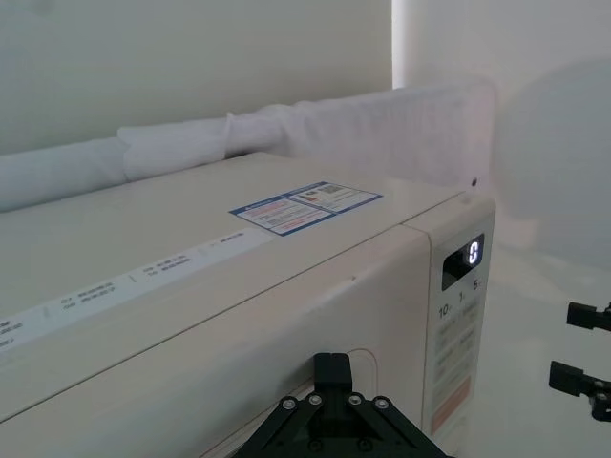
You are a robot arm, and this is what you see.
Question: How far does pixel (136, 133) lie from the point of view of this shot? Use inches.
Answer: It's about 15.2 in away.

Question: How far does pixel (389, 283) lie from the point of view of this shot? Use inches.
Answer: It's about 7.8 in away.

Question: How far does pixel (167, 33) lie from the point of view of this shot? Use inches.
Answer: It's about 19.3 in away.

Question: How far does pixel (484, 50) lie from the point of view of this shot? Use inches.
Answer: It's about 31.1 in away.

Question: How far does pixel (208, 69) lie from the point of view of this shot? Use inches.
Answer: It's about 21.2 in away.

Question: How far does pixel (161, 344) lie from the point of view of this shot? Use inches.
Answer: It's about 6.1 in away.

